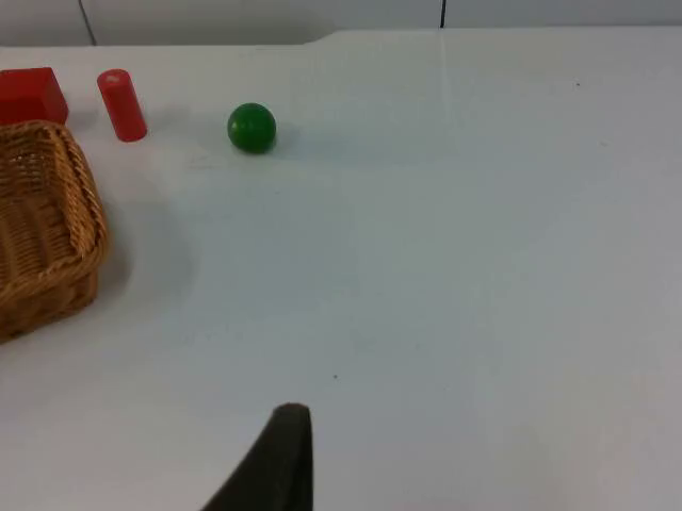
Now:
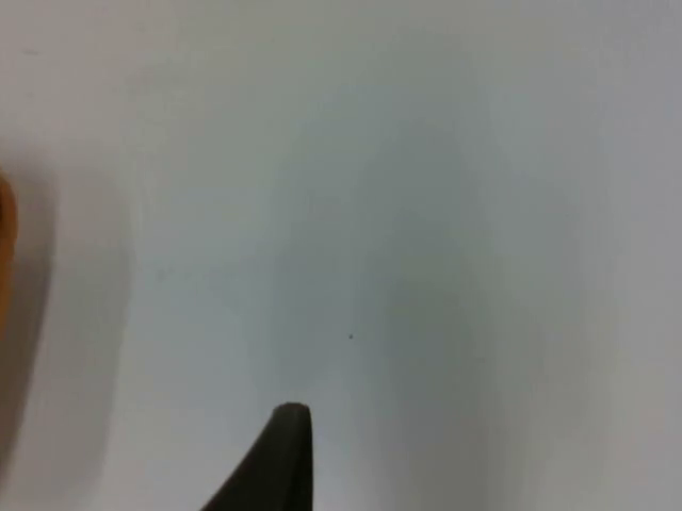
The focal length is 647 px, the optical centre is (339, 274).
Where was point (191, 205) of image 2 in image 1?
[206, 289]
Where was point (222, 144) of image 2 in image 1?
[232, 250]
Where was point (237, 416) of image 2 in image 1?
[235, 435]
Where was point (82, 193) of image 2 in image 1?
[123, 284]
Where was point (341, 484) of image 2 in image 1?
[323, 483]
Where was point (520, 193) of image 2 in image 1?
[456, 275]
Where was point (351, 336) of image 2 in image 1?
[330, 373]
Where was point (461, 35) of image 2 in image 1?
[406, 184]
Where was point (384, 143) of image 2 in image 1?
[353, 247]
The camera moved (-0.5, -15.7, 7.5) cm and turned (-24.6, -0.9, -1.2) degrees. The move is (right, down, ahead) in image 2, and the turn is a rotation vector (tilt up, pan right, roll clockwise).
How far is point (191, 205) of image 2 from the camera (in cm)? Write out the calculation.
In image 1: (206, 289)
Lens distortion: small
With the camera's turn undone = (206, 289) rotated by (24.6, 0.9, 1.2) degrees = (208, -7)
Disparity in y = -7 - 205 = -212 px
Pixels from centre = -7 - 274 = -281 px
Depth = (focal length × move down - pixels from centre × move ahead) / disparity = (647 × (-15.7) - (-281) × 7.5) / (-212) = (-10157.9 - (-2107.5)) / (-212) = -8050.4 / (-212) = 38.0 cm
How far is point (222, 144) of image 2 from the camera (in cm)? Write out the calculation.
In image 1: (232, 250)
Lens distortion: small
With the camera's turn undone = (232, 250) rotated by (24.6, 0.9, 1.2) degrees = (234, -54)
Disparity in y = -54 - 144 = -198 px
Pixels from centre = -54 - 274 = -328 px
Depth = (focal length × move down - pixels from centre × move ahead) / disparity = (647 × (-15.7) - (-328) × 7.5) / (-198) = (-10157.9 - (-2460)) / (-198) = -7697.9 / (-198) = 38.9 cm
